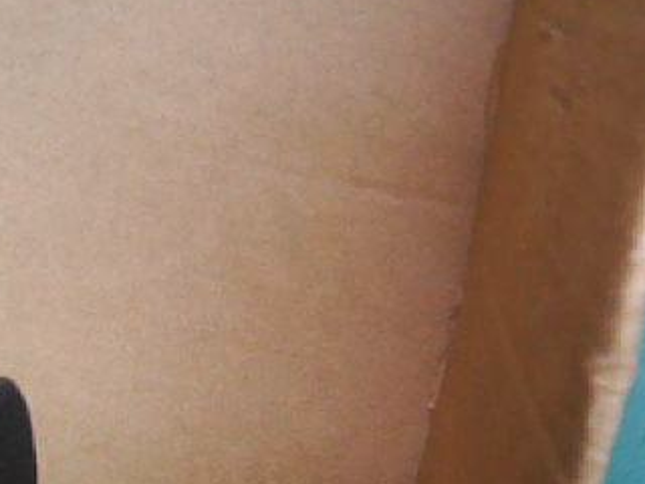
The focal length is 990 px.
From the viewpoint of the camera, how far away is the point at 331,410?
0.21 metres

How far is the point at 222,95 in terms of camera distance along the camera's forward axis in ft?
0.65

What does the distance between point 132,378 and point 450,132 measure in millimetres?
85

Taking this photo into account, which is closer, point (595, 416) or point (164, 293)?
point (595, 416)

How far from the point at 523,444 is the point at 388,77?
0.10 meters

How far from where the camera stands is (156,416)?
8.50 inches

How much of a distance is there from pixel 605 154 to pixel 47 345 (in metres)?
0.15

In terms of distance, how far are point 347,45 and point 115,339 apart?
0.08 meters

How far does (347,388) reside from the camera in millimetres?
209

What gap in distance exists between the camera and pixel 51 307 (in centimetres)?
21.4

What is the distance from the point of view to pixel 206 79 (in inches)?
7.83

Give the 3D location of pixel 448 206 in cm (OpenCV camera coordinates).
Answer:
(2.5, -0.7, 19.7)

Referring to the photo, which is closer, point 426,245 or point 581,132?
point 581,132

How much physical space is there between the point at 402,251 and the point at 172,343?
0.05m

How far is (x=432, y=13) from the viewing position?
0.622ft

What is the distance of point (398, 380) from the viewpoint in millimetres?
207

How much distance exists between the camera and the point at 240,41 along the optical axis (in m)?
0.20

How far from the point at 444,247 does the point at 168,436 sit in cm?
7.2

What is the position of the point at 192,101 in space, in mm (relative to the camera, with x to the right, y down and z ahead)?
(-26, -28, 200)

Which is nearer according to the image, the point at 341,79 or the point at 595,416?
the point at 595,416

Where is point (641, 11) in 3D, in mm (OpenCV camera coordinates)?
(32, -23, 97)
